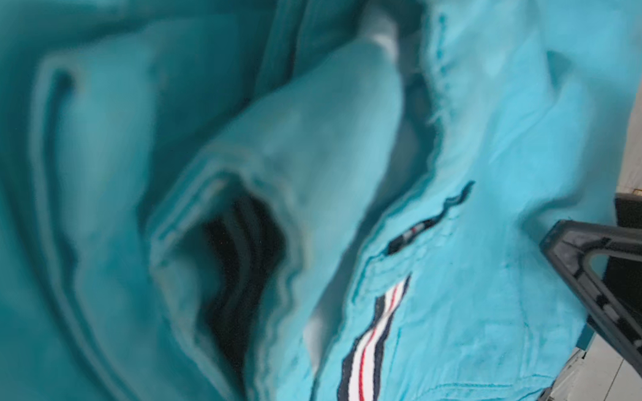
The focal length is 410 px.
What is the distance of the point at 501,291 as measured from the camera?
0.203 meters

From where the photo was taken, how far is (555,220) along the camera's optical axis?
19.8 cm

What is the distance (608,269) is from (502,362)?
0.198 ft

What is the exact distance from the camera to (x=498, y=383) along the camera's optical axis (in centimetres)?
22.5

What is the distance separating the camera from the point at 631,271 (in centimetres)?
20.7

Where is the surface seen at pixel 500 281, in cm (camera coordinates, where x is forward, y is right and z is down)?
(20.1, 7.6, 3.4)

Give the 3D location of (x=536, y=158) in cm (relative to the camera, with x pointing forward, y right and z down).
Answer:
(17.4, 7.9, -1.5)

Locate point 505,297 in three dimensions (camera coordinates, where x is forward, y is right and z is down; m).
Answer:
(0.206, 0.080, 0.041)

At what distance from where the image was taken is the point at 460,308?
0.190 metres

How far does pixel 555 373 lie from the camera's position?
24.1 centimetres

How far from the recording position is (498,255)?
194mm

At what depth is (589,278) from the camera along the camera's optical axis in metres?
0.197

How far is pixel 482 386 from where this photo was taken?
0.220 meters
